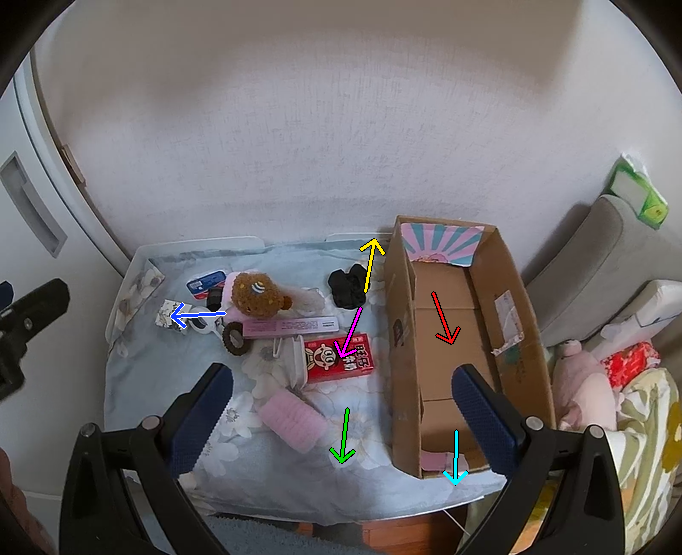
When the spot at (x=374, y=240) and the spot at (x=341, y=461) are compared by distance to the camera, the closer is the spot at (x=341, y=461).
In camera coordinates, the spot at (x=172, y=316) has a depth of 36 centimetres.
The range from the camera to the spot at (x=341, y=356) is 32 centimetres.
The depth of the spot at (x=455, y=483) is 24 centimetres.
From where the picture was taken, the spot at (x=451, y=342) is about 35 centimetres away.
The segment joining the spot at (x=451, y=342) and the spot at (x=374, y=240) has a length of 21 centimetres.
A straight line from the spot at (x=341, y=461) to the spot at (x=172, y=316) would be 34 centimetres long.
